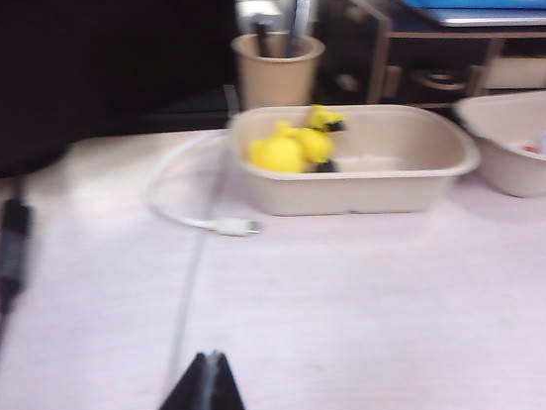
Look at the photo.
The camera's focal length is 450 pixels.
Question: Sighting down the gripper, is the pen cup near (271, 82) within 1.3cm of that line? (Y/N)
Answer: N

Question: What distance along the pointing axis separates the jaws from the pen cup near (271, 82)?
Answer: 12.2in in the pointing direction.

